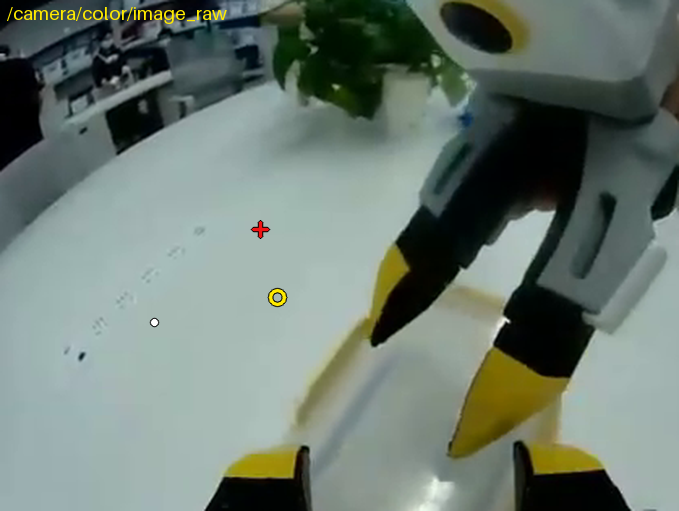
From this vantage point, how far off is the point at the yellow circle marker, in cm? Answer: Approx. 30.3 cm.
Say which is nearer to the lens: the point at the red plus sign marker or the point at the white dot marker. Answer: The point at the white dot marker.
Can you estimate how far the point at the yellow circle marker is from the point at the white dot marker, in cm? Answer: Approx. 13.0 cm.
